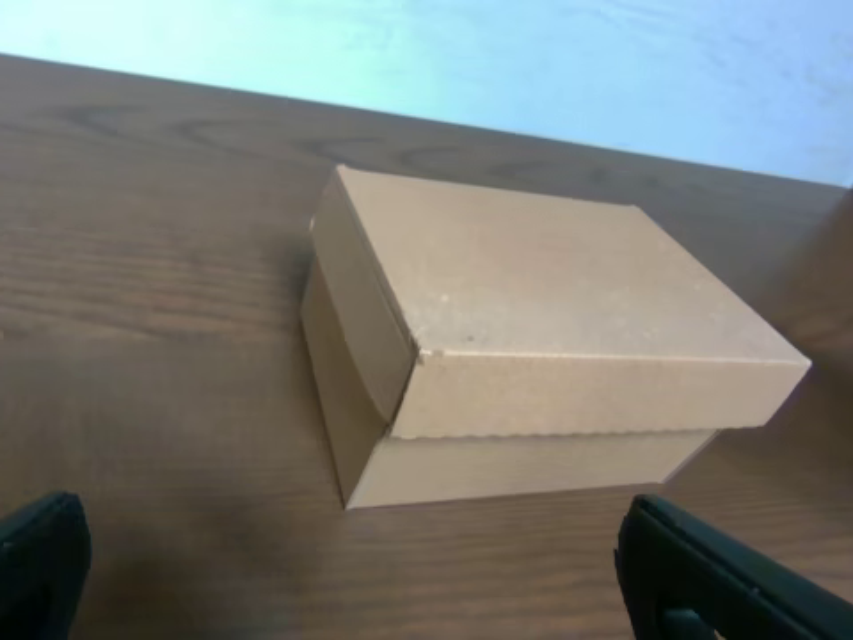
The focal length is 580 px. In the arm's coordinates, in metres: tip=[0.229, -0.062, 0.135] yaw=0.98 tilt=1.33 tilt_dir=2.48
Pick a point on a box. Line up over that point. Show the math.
Box: pixel (541, 356)
Where the gripper would land: below the picture
Gap right in the picture ≈ 0.082 m
Gap up in the picture ≈ 0.100 m
Picture right, in the arm's axes = (cos(yaw), sin(yaw)) = (cos(0.98), sin(0.98)) = (0.557, 0.830)
Picture up, in the arm's axes = (-sin(yaw), cos(yaw)) = (-0.830, 0.557)
Move = gap right * picture right + gap up * picture up = 0.082 * (0.557, 0.830) + 0.100 * (-0.830, 0.557) = (-0.037, 0.124) m
Target = tip + move = (0.229, -0.062) + (-0.037, 0.124) = (0.192, 0.062) m
Distance to move = sqrt((-0.037)^2 + 0.124^2) = 0.129 m
Lined up to begin with (within 0.02 m)? 0.129 >= 0.02, so no
